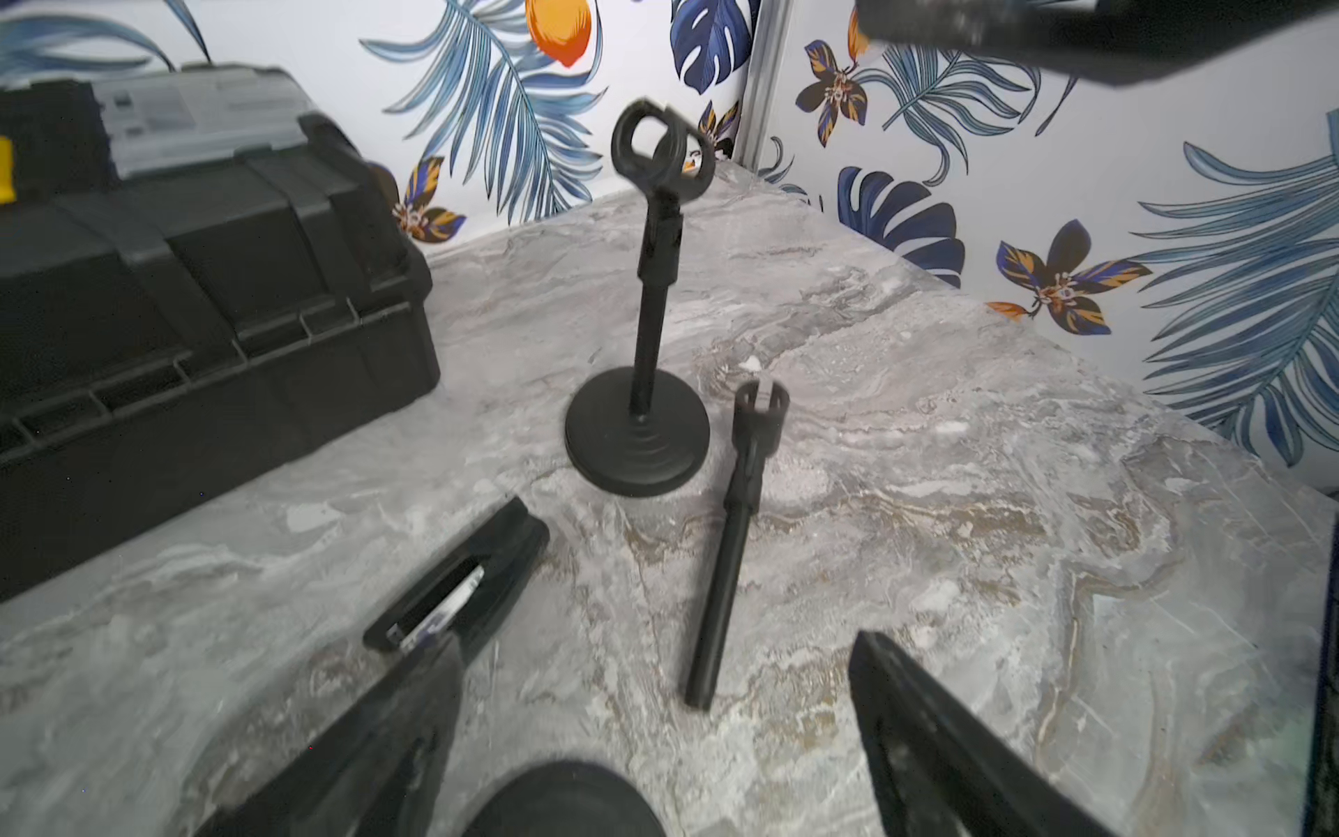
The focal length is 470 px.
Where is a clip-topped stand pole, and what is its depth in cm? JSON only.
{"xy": [639, 431], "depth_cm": 35.5}
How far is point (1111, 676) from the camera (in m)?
0.289
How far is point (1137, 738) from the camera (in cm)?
26.9
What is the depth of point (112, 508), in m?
0.257
